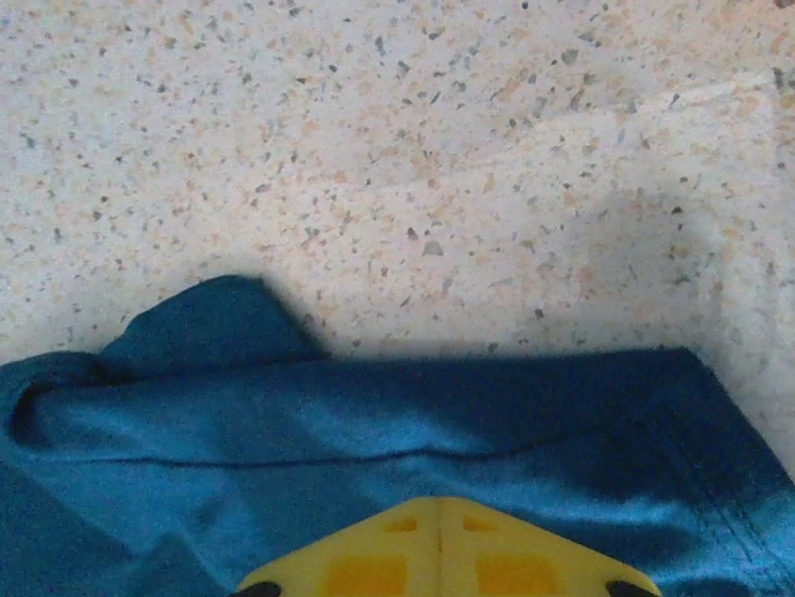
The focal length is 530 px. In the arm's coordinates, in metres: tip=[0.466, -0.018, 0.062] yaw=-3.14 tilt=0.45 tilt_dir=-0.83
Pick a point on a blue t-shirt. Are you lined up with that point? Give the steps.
Blue t-shirt: pixel (406, 431)
Spot straight below the gripper: (479, 464)
Error right in the picture ~ -0.018 m
Error up in the picture ~ 0.006 m
Picture right, in the arm's axes = (cos(yaw), sin(yaw)) = (cos(-3.14), sin(-3.14)) = (-1.000, -0.002)
Picture up, in the arm's axes = (-sin(yaw), cos(yaw)) = (0.002, -1.000)
Move = error right * picture right + error up * picture up = -0.018 * (-1.000, -0.002) + 0.006 * (0.002, -1.000) = (0.018, -0.006) m
Goal = tip + move = (0.466, -0.018) + (0.018, -0.006) = (0.484, -0.024) m
Length of the move = sqrt(0.018**2 + (-0.006)**2) = 0.019 m
Lined up (within 0.02 m)? 0.019 < 0.02, so yes
